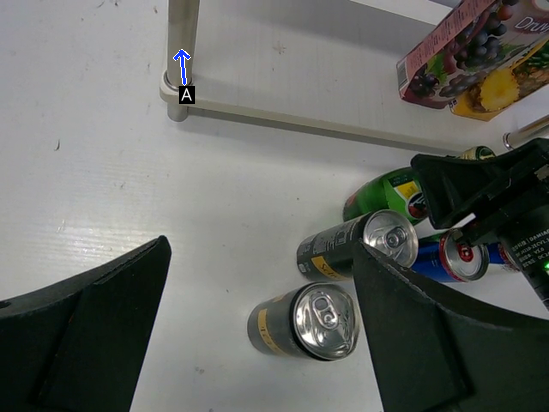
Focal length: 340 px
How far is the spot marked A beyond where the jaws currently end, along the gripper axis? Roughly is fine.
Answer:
22 cm.
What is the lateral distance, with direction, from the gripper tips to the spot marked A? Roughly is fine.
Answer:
8 cm left.
